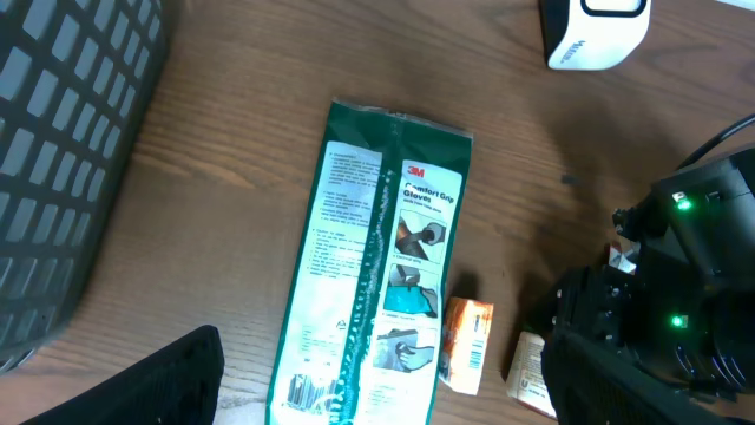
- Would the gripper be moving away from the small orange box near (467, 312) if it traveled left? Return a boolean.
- True
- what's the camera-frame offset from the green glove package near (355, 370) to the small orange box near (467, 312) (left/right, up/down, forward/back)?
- 9.4 centimetres to the right, then 4.4 centimetres up, then 1.2 centimetres forward.
